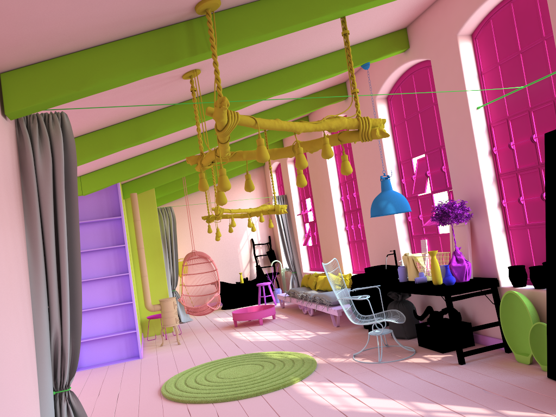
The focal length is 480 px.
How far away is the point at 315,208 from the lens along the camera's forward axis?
10584 millimetres

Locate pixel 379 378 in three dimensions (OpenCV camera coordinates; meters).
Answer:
(1.06, 1.71, 5.03)

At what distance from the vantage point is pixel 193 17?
3545mm

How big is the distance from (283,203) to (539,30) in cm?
835

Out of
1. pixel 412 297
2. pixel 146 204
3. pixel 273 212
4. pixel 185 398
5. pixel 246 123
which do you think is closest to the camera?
pixel 246 123

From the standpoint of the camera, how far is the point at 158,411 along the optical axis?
5.01 meters

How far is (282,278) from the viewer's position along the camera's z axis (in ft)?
43.5

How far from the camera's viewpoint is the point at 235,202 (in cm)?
1402

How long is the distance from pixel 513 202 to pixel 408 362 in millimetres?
2119

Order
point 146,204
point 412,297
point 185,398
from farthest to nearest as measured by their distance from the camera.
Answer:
point 146,204, point 412,297, point 185,398

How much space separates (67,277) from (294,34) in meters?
3.15

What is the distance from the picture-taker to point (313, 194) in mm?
10627

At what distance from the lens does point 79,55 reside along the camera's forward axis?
333 centimetres

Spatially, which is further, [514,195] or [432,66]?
[432,66]

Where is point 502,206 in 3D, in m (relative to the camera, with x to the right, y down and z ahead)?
(2.51, -0.09, 5.39)

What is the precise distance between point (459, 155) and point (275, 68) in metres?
2.42

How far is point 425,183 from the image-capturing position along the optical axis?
672cm

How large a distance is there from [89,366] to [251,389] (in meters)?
3.86

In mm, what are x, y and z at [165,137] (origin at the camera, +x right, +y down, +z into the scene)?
(-1604, -1101, 6890)

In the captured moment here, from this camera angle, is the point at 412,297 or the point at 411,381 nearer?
the point at 411,381

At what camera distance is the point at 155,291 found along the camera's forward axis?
33.1 feet

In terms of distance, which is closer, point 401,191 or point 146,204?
point 401,191

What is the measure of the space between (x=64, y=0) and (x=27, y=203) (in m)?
1.48
